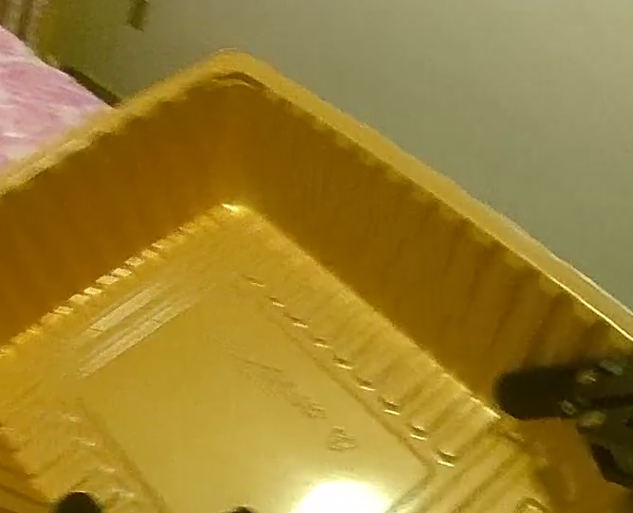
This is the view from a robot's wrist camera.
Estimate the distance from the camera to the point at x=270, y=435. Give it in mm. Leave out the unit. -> 264
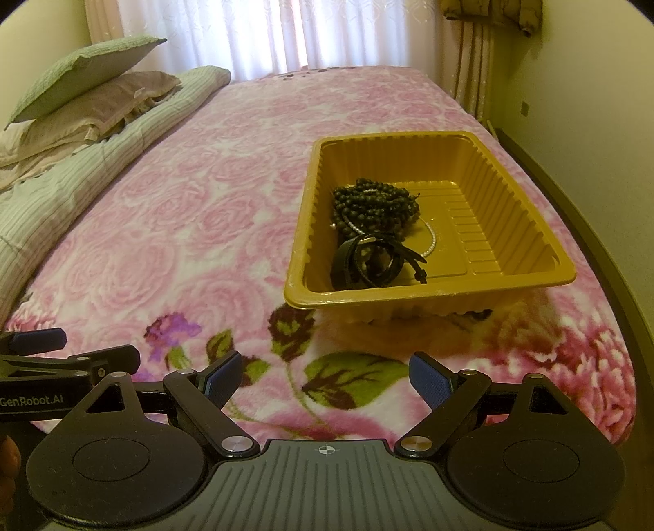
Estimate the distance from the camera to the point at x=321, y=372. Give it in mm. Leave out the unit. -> 217
